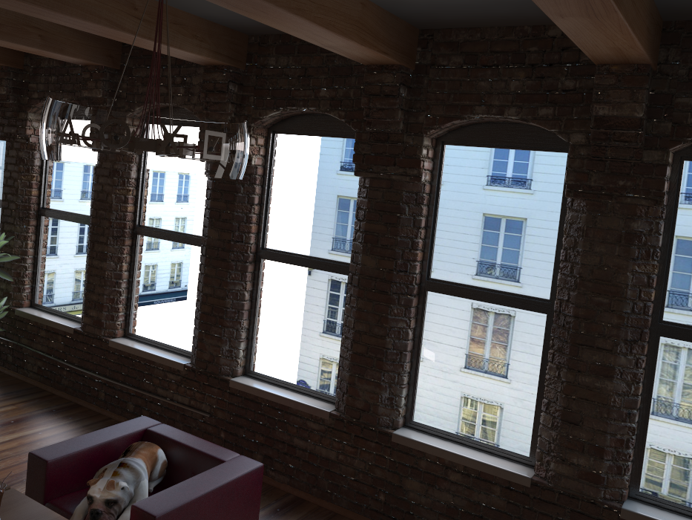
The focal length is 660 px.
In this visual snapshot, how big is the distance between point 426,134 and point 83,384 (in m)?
4.12

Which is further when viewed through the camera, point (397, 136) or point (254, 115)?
point (254, 115)

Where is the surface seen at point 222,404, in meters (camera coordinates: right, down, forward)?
(-0.99, 1.15, 5.36)

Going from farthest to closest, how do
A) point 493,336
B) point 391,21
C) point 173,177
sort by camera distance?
point 173,177, point 493,336, point 391,21

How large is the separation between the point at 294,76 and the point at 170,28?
37.2 inches

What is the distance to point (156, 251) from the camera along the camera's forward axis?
5932 millimetres

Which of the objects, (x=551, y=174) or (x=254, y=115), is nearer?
(x=551, y=174)

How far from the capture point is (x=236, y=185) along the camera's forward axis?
17.0 ft

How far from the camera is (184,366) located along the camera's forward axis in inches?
219

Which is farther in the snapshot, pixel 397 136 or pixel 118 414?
pixel 118 414

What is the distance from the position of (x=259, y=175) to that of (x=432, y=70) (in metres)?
1.69

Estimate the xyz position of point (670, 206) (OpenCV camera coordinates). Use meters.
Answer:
(1.84, -0.31, 3.70)

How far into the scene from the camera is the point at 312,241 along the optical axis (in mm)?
5058

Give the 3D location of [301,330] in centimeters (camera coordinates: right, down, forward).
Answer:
(-34, 54, 512)

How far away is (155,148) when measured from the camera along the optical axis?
2.29 meters

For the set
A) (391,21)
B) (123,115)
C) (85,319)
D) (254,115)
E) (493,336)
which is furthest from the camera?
(85,319)

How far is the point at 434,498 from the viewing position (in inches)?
173

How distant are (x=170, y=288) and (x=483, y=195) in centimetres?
299

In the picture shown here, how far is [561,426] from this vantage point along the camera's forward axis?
155 inches

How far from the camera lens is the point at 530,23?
3813mm

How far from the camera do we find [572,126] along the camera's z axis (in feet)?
12.4

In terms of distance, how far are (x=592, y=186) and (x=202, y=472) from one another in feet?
9.15

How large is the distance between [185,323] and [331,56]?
8.72 ft
